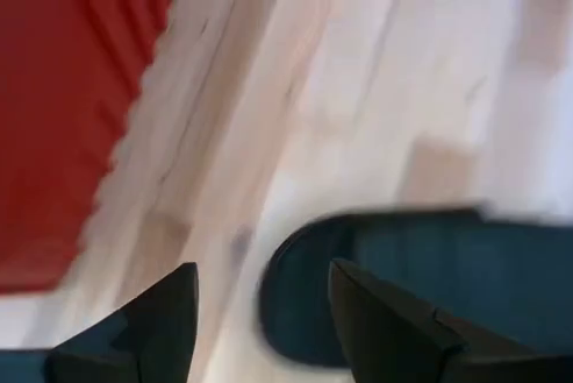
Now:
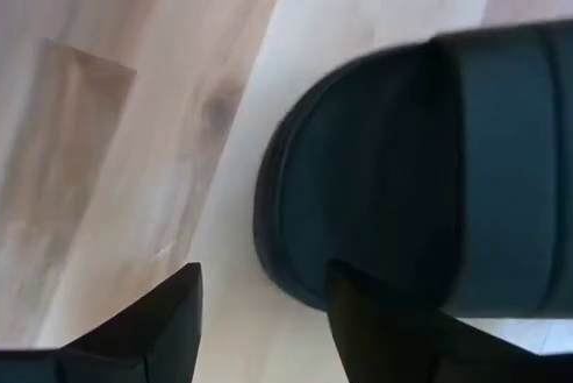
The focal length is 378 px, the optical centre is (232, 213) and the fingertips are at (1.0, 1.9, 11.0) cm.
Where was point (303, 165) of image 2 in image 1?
[282, 285]
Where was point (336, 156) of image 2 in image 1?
[300, 280]
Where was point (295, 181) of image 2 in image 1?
[277, 293]
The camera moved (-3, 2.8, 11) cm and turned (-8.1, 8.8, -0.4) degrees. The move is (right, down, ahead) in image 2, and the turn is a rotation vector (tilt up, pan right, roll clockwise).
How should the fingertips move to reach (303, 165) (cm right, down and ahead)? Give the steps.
Match in image 1: (282, 285)
Lens distortion: small
With the camera's turn undone = (282, 285) rotated by (8.1, -8.8, 0.4) degrees = (223, 230)
Parallax in x = 223 - 303 = -80 px
Pixels from centre = 223 - 232 = -9 px
Depth = (focal length × move right - pixels from centre × move ahead) / parallax = (378 × (-3) - (-9) × 11) / (-80) = (-1134 - (-99)) / (-80) = -1035 / (-80) = 12.9 cm
Right of the camera = (x - centre x) × depth / focal length = (303 - 232) × 12.9 / 378 = 2.4 cm
Down from the camera = (y - centre y) × depth / focal length = (165 - 213) × 12.9 / 378 = -1.6 cm
Offset = (right, down, depth) - fingertips = (2.4, -1.6, 12.9) - (1.0, 1.9, 11.0) = (1.4, -3.5, 1.9) cm
Between the fingers? no
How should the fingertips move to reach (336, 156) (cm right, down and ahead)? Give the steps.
Match in image 1: (300, 280)
Lens distortion: small
With the camera's turn undone = (300, 280) rotated by (8.1, -8.8, 0.4) degrees = (240, 225)
Parallax in x = 240 - 336 = -96 px
Pixels from centre = 240 - 232 = 8 px
Depth = (focal length × move right - pixels from centre × move ahead) / parallax = (378 × (-3) - 8 × 11) / (-96) = (-1134 - 88) / (-96) = -1222 / (-96) = 12.7 cm
Right of the camera = (x - centre x) × depth / focal length = (336 - 232) × 12.7 / 378 = 3.5 cm
Down from the camera = (y - centre y) × depth / focal length = (156 - 213) × 12.7 / 378 = -1.9 cm
Offset = (right, down, depth) - fingertips = (3.5, -1.9, 12.7) - (1.0, 1.9, 11.0) = (2.5, -3.8, 1.7) cm
Between the fingers? no
